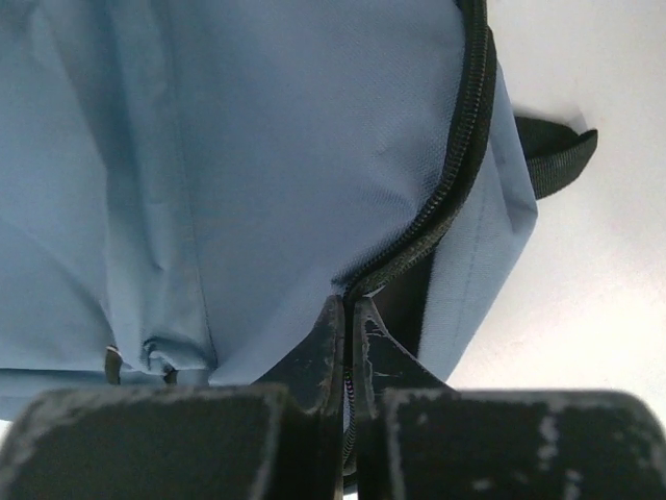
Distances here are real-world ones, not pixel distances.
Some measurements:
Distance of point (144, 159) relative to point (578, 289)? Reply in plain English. Straight line: 262 mm.
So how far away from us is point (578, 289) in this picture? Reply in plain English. Estimated at 260 mm.
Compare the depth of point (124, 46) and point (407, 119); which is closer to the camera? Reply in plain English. Point (407, 119) is the nearer one.
